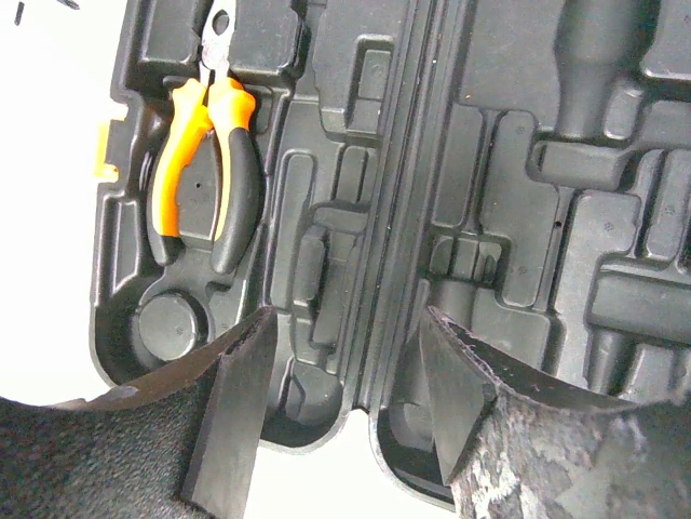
The TCP must translate sideways to align with the handle at pixel (231,105), by 54 millimeters left.
The along-axis distance from the fingertips to the black case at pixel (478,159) works out to 60 millimeters.
The handle at pixel (231,105) lies ahead of the gripper tips, along the gripper axis, by 100 millimeters.
The TCP must translate sideways to align with the black case, by 53 millimeters right.
